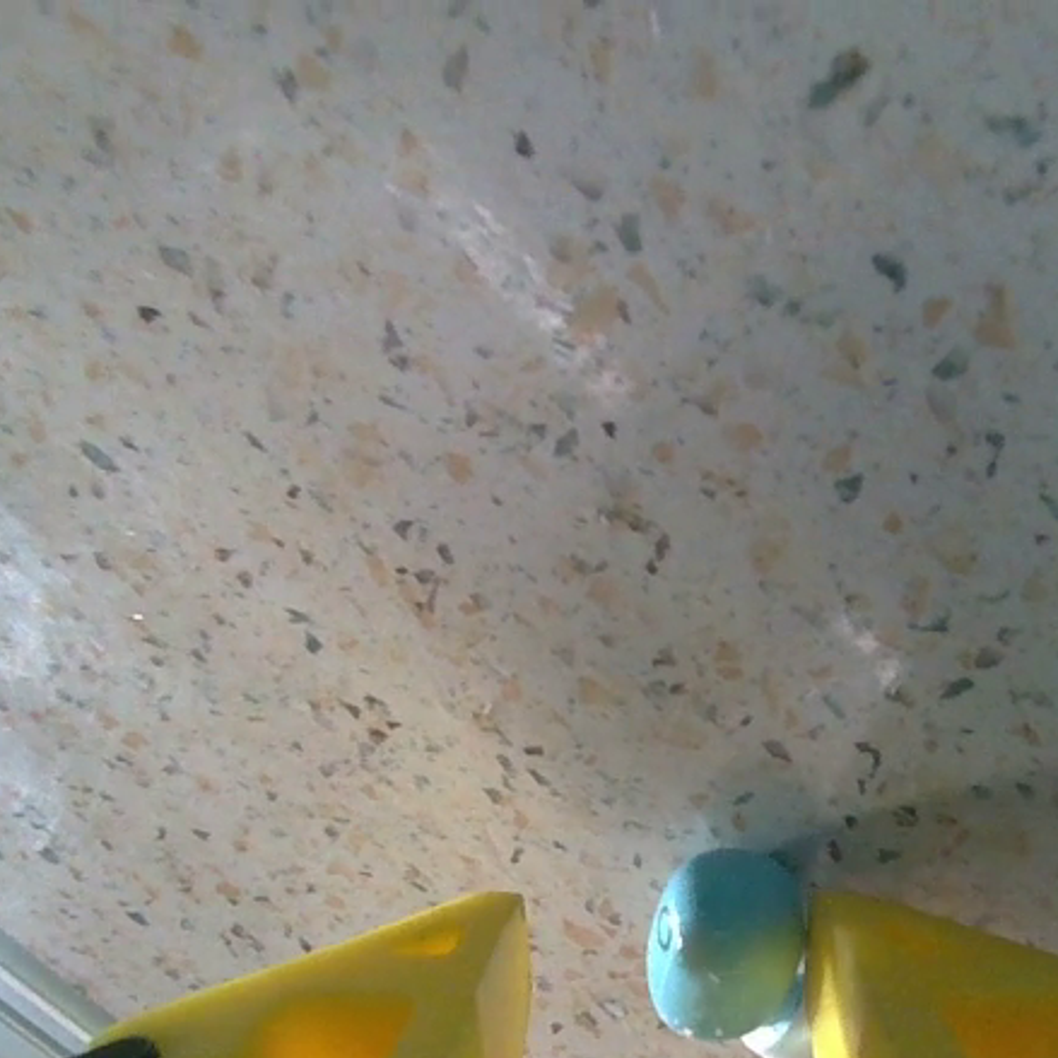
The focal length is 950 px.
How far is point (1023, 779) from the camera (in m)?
0.085
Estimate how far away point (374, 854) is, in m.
0.120
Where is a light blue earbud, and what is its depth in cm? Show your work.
Location: (726, 941)
Endpoints: (726, 1039), (728, 848)
Span in the image = √((728 - 726)² + (1039 - 848)²) = 191 px
Actual span ≈ 1.8 cm
Distance = focal length × actual span / span in the image = 950 × 1.8 / 191 = 9.0 cm
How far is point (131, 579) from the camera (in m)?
0.107
